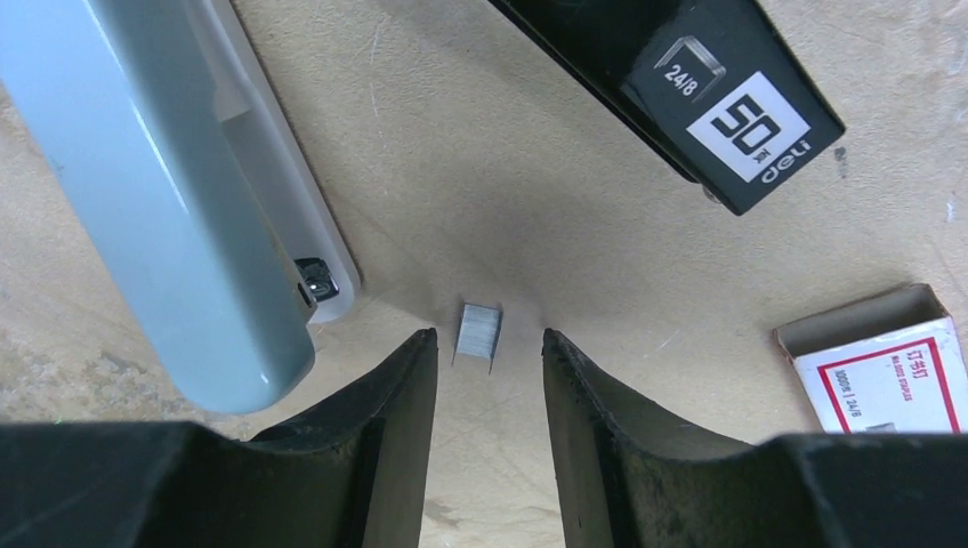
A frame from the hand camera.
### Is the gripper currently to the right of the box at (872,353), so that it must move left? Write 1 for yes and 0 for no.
0

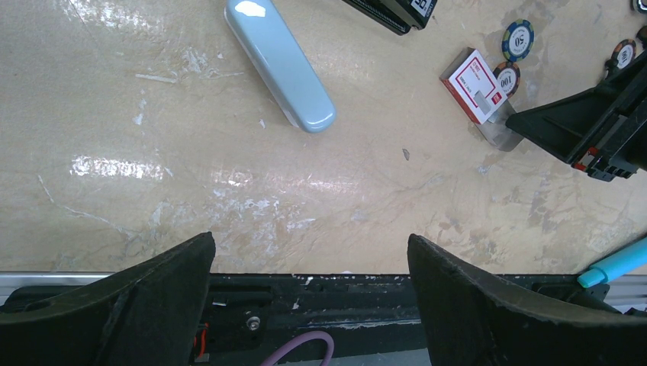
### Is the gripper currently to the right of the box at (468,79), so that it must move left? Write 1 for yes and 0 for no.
0

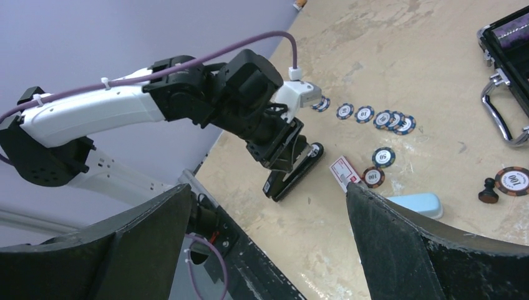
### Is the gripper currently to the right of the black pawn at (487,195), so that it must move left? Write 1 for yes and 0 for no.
0

